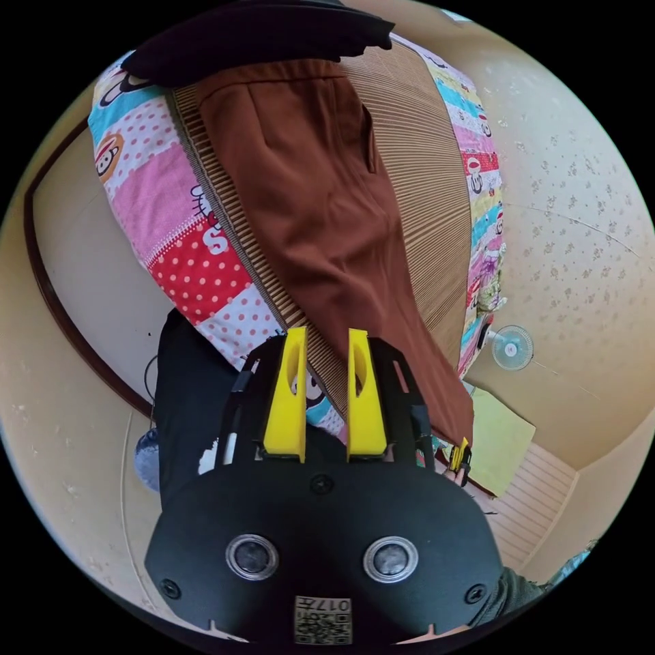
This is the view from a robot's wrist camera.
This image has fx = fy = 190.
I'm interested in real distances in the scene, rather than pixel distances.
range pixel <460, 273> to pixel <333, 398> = 64.3 centimetres
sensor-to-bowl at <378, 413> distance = no bowl in view
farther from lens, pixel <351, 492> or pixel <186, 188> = pixel <186, 188>
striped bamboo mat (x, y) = <426, 197>
